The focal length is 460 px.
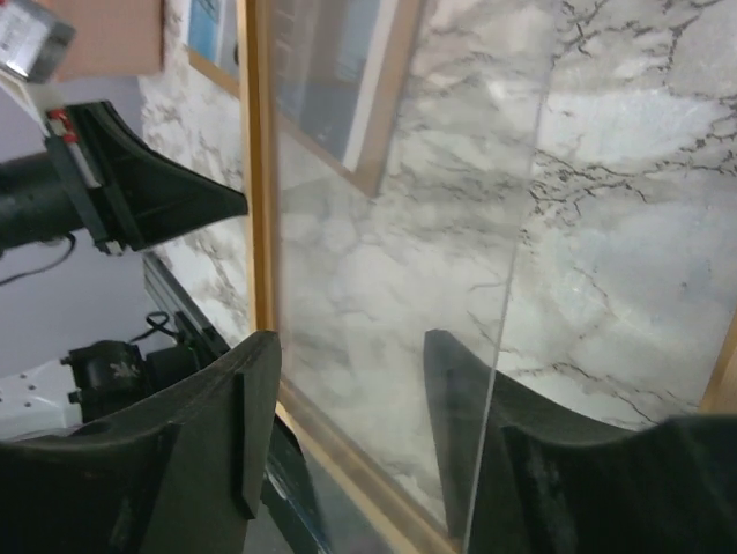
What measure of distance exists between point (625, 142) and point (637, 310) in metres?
0.059

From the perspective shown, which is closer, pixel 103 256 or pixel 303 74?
pixel 303 74

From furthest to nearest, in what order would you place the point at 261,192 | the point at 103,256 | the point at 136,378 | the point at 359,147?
1. the point at 103,256
2. the point at 136,378
3. the point at 261,192
4. the point at 359,147

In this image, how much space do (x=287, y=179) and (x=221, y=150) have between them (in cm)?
13.5

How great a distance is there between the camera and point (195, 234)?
1.770 feet

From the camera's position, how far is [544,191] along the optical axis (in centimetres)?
18.0

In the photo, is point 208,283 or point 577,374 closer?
point 577,374

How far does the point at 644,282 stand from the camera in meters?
0.156

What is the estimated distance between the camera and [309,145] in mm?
307

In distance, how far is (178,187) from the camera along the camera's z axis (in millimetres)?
327

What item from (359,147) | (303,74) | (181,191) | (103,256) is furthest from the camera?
(103,256)

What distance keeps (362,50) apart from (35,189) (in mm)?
226

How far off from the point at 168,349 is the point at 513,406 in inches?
22.27

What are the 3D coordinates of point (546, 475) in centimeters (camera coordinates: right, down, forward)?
(2.1, 2.3, 5.2)

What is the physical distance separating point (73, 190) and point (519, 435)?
1.048 feet

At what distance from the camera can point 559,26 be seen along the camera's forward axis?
16.4 centimetres

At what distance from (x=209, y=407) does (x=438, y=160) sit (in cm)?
17.1

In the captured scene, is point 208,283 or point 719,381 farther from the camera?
point 208,283

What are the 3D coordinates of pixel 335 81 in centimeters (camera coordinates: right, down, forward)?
(-2.0, -11.7, 27.2)

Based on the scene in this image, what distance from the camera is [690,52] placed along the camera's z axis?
0.135 m

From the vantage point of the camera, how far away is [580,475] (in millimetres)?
47

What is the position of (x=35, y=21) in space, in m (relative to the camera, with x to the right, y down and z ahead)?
(-0.192, -0.147, 0.261)

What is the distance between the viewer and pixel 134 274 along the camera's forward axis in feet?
2.615
